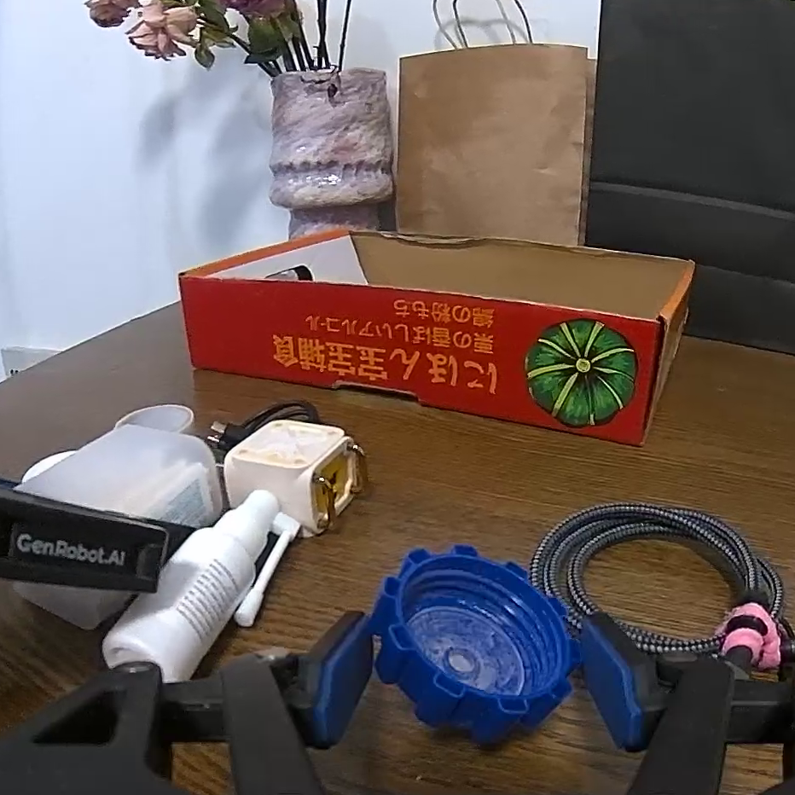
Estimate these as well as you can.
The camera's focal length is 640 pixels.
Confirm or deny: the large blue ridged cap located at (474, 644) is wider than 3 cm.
Yep
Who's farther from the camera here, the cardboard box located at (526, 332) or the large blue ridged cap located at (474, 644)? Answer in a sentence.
The more distant is the cardboard box.
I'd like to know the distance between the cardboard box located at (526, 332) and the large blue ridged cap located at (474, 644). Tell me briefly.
Close to 21.7 cm.
